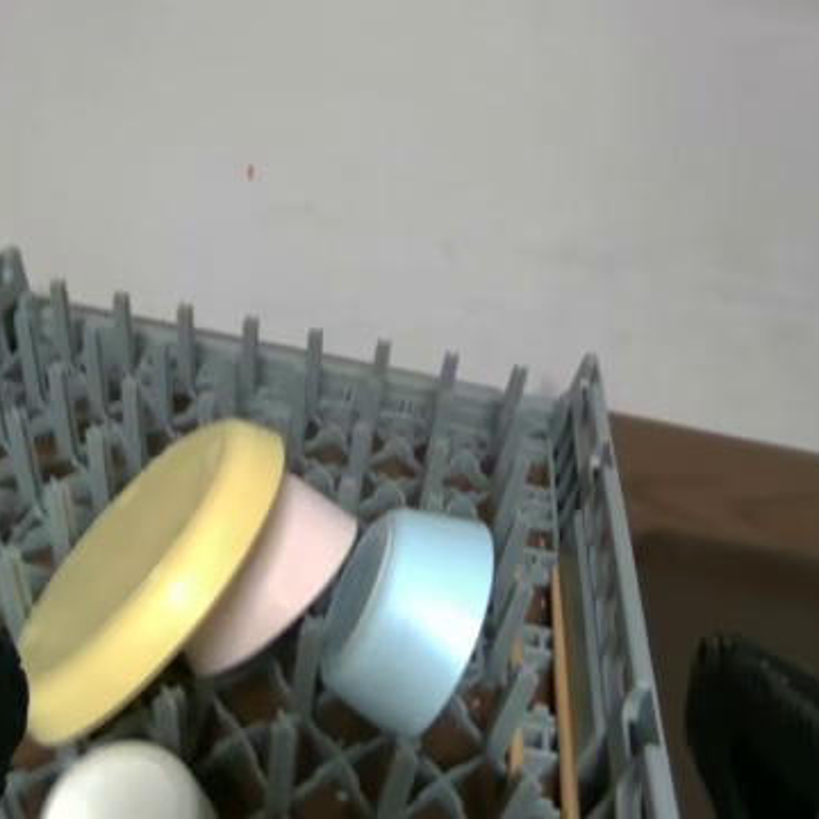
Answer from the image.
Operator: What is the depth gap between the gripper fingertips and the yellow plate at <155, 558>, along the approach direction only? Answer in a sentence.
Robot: The axial distance from the jaws to the yellow plate at <155, 558> is 7.5 inches.
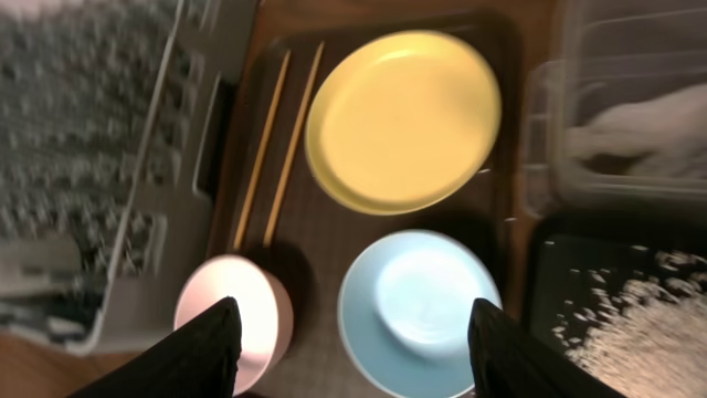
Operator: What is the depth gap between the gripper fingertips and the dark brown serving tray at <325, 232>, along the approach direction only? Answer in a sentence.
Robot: The axial distance from the jaws to the dark brown serving tray at <325, 232> is 9.4 inches.
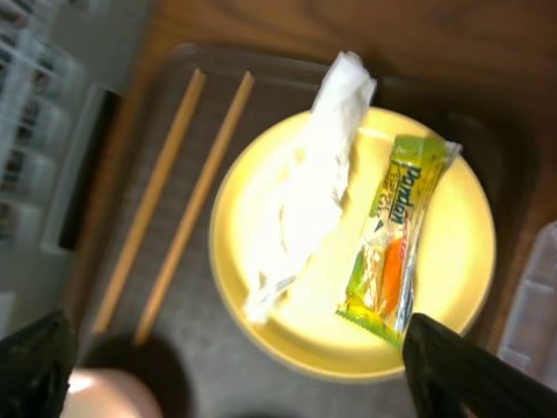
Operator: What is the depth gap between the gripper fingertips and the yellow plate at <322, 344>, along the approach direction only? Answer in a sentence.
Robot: The axial distance from the jaws to the yellow plate at <322, 344> is 5.1 inches.
